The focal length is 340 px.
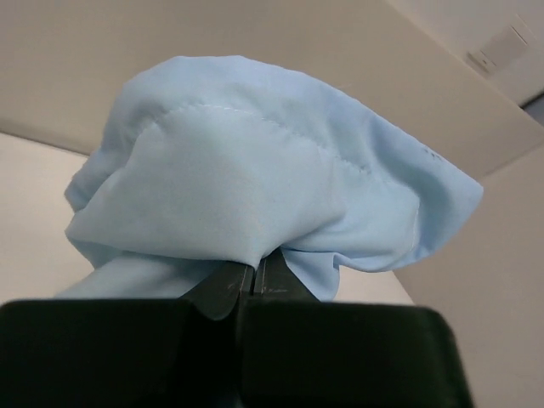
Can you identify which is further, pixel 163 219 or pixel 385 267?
pixel 385 267

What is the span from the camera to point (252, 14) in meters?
0.50

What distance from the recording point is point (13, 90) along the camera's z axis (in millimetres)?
560

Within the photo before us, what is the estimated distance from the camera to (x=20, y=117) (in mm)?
608

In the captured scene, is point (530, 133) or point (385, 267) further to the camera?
point (530, 133)

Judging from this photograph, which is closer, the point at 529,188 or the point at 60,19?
the point at 60,19

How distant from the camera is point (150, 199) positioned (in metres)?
0.12

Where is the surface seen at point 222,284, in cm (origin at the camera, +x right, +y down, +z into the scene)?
(-1.3, 2.1, 9.0)

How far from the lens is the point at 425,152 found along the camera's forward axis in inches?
6.62

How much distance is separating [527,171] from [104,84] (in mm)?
987

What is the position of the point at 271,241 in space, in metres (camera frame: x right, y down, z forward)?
(0.000, 0.012, 0.117)

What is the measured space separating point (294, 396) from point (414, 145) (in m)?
0.16

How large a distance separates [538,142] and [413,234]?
0.91 metres

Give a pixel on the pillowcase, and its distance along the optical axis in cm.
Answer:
(255, 187), 12.3 cm

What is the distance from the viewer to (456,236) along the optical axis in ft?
3.17

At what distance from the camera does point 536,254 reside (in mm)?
789

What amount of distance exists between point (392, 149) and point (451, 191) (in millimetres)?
42

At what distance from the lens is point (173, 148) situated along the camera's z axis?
12.3 centimetres
